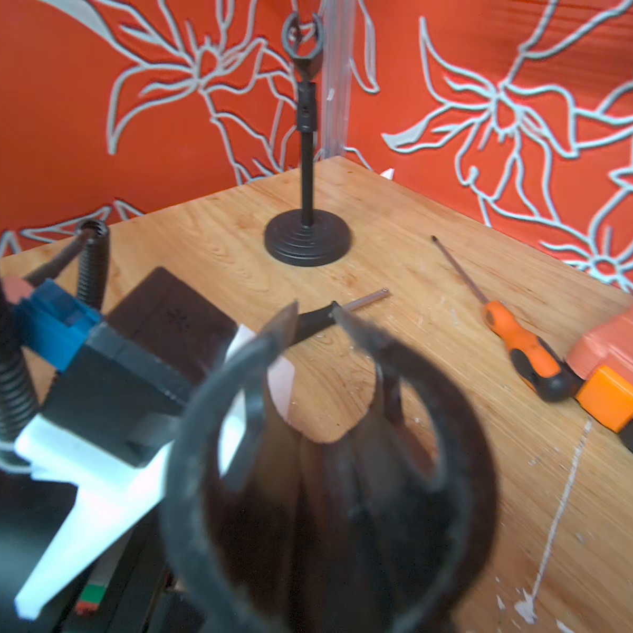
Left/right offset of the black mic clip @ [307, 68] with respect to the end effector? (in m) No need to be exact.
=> 0.02 left
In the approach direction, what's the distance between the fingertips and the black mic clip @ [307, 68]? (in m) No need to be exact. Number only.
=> 0.34
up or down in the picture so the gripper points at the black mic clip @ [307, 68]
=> up
